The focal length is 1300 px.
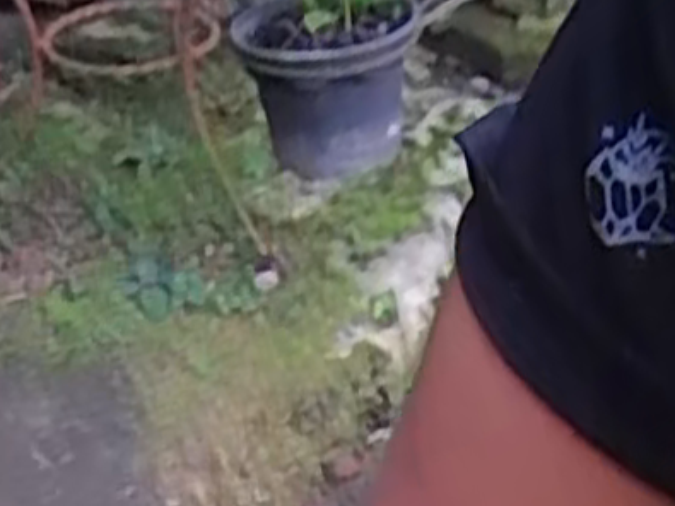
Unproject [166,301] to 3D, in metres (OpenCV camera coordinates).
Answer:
(-0.181, 0.051, 1.368)

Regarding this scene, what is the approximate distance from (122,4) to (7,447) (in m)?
0.699

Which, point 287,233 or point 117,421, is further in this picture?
point 287,233

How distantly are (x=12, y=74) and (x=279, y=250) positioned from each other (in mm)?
472

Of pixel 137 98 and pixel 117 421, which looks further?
pixel 137 98

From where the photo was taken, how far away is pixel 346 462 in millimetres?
1254

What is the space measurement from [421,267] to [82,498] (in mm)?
454

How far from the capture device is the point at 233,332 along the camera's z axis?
1.293 meters

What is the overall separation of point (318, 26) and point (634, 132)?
0.857 meters

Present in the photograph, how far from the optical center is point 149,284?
1365mm

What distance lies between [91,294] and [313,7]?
441 mm

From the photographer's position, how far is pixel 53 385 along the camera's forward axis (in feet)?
4.157

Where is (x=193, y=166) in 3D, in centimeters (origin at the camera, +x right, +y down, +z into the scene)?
(-18.4, -11.0, 166.1)

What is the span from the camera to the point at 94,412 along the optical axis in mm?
1235

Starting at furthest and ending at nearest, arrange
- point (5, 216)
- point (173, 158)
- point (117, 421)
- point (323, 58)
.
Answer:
1. point (173, 158)
2. point (5, 216)
3. point (117, 421)
4. point (323, 58)

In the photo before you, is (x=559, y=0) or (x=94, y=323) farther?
(x=559, y=0)

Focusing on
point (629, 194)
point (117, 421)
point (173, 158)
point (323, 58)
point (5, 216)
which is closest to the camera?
point (629, 194)

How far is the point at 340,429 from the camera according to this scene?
4.141ft

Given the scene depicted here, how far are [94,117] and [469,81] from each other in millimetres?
523

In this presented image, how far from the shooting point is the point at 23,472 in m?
1.176

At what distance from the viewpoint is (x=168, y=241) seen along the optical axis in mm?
1474

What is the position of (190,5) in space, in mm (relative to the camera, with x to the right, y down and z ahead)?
(-156, -261, 1380)

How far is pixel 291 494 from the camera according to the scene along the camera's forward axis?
1.214 meters
